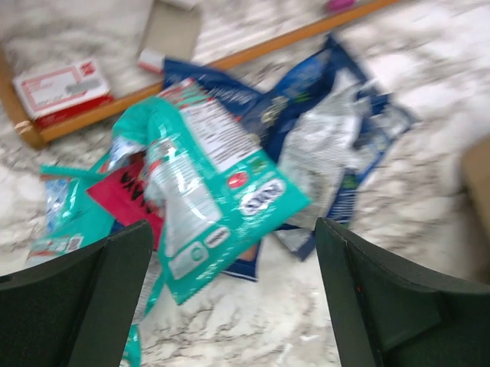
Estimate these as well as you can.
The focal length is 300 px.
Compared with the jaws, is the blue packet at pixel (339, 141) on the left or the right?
My answer: right.
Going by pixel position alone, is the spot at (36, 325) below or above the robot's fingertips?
In the picture, the spot at (36, 325) is below the robot's fingertips.
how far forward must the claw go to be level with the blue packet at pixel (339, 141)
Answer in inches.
4.5 inches from the fingertips.
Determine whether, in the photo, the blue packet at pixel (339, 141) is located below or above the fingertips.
In the photo, the blue packet at pixel (339, 141) is above the fingertips.
